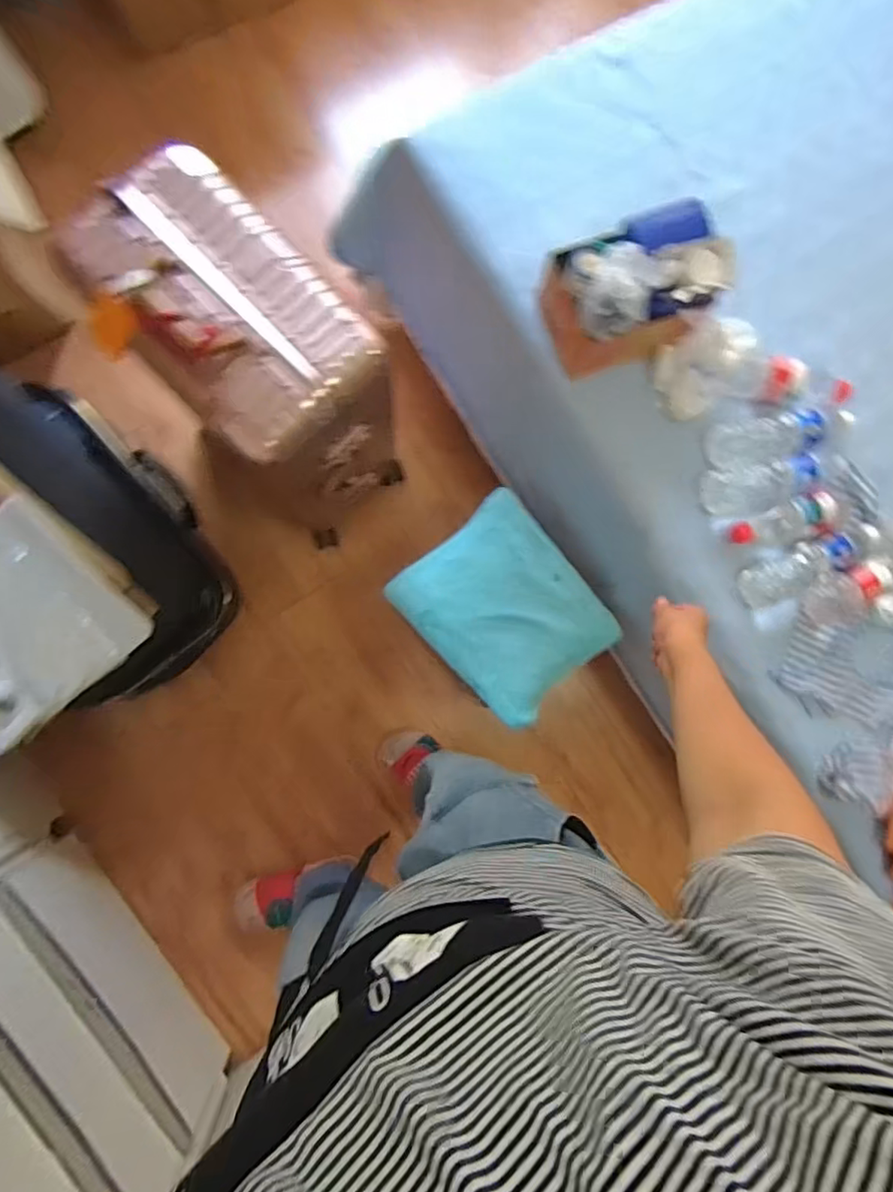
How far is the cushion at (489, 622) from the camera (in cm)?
104.8
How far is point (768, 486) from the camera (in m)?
0.863
